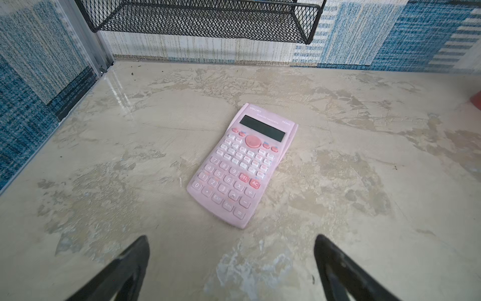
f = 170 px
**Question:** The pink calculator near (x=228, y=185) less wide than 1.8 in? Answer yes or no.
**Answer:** No

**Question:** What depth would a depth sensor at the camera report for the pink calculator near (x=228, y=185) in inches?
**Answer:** 7.1 in

